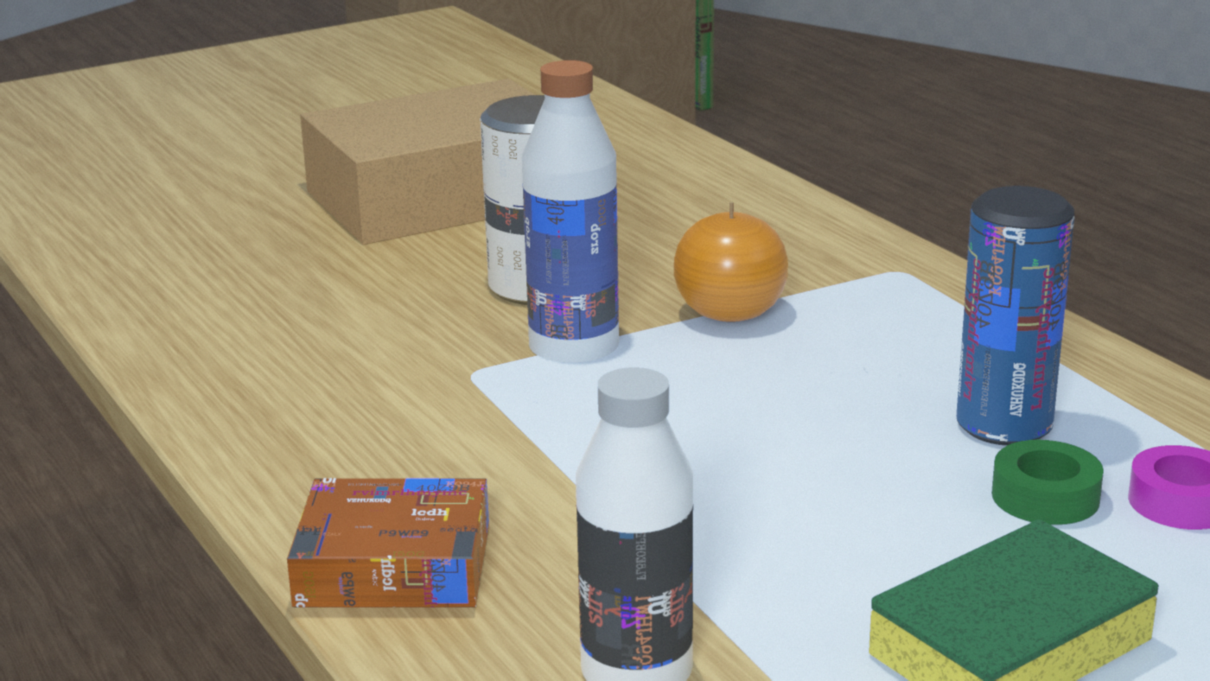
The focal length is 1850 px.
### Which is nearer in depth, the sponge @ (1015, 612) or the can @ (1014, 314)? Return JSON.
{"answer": "sponge"}

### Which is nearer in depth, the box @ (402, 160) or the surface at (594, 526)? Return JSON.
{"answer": "surface at (594, 526)"}

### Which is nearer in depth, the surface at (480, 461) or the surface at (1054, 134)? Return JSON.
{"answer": "surface at (480, 461)"}

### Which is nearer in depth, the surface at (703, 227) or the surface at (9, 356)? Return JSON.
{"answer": "surface at (703, 227)"}

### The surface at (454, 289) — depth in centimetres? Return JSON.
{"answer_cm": 121.0}

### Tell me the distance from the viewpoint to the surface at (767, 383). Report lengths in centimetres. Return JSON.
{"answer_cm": 107.9}

